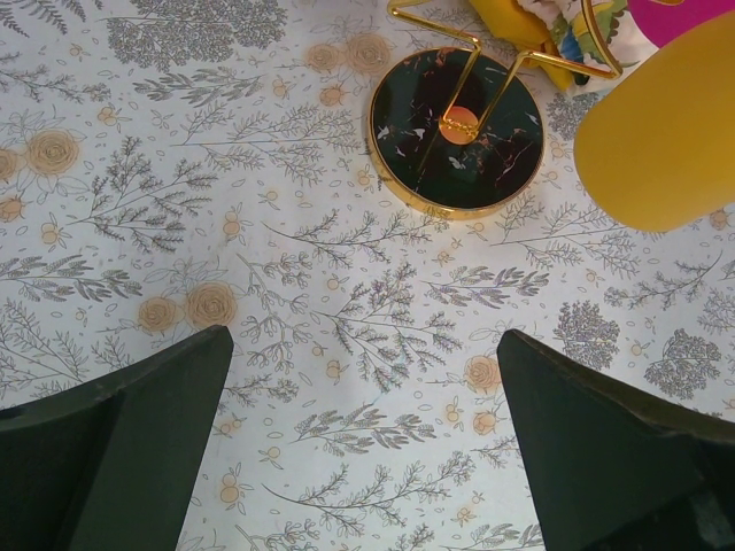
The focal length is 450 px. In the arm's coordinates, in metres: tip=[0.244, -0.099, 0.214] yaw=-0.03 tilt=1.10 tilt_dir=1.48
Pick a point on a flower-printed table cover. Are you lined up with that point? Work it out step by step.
Flower-printed table cover: pixel (190, 184)
Spot straight below the gripper: (332, 361)
Gap right in the image ~ -0.119 m
Gap up in the image ~ 0.141 m
Image right, in the arm's axes = (cos(yaw), sin(yaw)) = (cos(-0.03), sin(-0.03)) = (1.000, -0.030)
Image up, in the arm's axes = (-sin(yaw), cos(yaw)) = (0.030, 1.000)
Move = gap right * image right + gap up * image up = -0.119 * (1.000, -0.030) + 0.141 * (0.030, 1.000) = (-0.115, 0.145) m
Target = tip + move = (0.244, -0.099) + (-0.115, 0.145) = (0.129, 0.046) m
Distance to move = sqrt((-0.115)**2 + 0.145**2) = 0.185 m
Lined up (within 0.02 m)? 0.185 >= 0.02, so no
